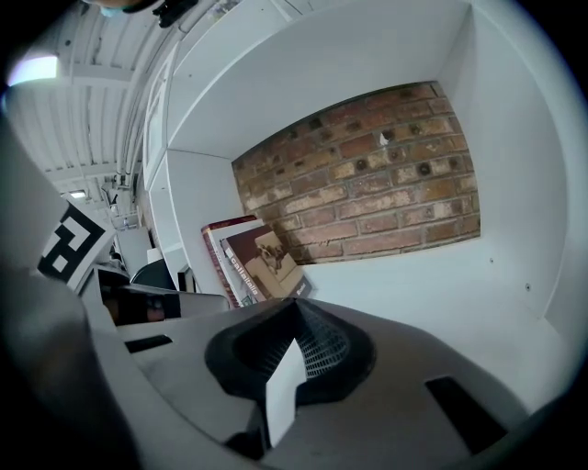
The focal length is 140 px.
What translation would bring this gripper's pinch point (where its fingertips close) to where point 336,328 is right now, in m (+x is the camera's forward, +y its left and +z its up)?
(-0.043, -0.029, 0.002)

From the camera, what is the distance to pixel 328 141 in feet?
1.24

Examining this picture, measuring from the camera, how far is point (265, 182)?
1.669 feet

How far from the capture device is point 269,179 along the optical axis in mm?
497

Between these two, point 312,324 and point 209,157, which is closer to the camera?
point 312,324

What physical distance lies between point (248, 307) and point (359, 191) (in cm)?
40.2

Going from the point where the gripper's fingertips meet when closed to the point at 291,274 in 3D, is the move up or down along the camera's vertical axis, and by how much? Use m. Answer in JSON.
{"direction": "down", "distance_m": 0.065}

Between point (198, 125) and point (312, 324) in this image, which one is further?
point (198, 125)

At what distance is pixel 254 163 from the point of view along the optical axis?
0.51m

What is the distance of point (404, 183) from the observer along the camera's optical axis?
31.5 cm

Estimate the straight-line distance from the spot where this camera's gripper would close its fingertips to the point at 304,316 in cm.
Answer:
2.2

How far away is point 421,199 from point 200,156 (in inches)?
25.81

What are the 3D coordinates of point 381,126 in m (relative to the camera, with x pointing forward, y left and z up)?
(0.300, -0.245, 0.301)

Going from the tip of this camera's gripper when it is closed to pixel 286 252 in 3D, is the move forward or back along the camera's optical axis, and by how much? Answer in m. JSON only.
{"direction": "forward", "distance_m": 0.309}

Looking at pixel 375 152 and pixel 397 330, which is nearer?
pixel 397 330

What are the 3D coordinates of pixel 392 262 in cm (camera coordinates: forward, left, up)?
(31.7, -25.5, -7.8)

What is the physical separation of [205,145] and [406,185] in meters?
0.58

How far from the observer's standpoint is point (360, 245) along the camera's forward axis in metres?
0.41

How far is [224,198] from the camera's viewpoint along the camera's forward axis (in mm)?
414

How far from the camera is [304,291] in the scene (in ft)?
1.26

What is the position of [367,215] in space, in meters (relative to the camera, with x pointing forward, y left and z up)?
(0.382, -0.214, 0.050)

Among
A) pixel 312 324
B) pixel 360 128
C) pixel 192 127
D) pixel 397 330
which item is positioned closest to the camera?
pixel 397 330

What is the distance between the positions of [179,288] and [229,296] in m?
0.14

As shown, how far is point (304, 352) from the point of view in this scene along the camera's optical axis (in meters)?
0.09

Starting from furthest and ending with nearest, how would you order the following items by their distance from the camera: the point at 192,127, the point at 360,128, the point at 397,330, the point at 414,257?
the point at 360,128 > the point at 414,257 > the point at 192,127 > the point at 397,330

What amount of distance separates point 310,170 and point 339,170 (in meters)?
0.09

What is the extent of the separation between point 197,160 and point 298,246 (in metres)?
0.44
